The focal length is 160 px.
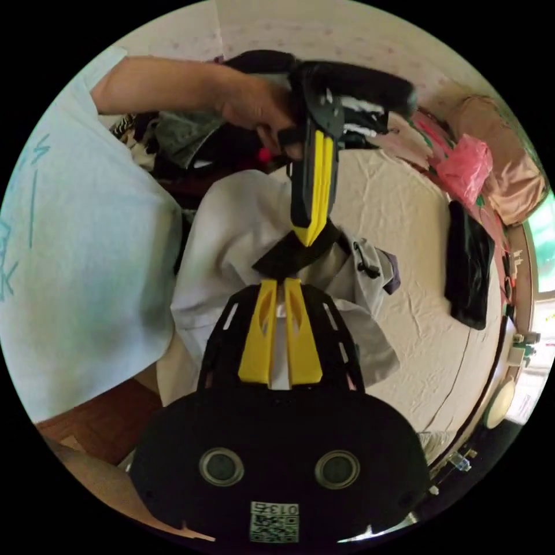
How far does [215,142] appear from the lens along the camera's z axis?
317mm

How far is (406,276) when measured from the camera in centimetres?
28.3

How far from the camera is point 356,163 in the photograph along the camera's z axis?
307 millimetres

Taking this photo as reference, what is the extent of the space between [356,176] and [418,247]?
22.1 cm

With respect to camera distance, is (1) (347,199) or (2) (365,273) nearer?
(2) (365,273)

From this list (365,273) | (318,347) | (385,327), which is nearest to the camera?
(318,347)

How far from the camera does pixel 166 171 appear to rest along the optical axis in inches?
14.53

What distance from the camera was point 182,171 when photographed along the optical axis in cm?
37.1

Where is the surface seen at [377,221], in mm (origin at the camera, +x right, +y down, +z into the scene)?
(212, -129, 293)

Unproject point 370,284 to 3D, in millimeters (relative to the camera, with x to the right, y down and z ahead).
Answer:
(113, 3, 180)

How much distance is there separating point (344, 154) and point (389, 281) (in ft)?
1.103

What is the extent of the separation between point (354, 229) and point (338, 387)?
307 mm

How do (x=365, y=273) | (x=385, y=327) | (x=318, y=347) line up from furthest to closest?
(x=385, y=327) > (x=365, y=273) > (x=318, y=347)

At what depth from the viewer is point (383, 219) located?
29.3 centimetres

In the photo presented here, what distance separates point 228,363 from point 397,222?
409mm

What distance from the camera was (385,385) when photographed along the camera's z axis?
263 millimetres

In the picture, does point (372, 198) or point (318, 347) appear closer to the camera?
point (318, 347)

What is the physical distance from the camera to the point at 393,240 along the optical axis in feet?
0.949

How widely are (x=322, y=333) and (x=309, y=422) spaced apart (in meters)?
0.043

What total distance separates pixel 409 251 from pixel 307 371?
375 millimetres

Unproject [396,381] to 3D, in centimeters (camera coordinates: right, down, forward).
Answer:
(26.8, 22.5, 26.3)

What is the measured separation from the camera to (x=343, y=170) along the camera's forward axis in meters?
0.305

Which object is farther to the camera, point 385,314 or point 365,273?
point 385,314
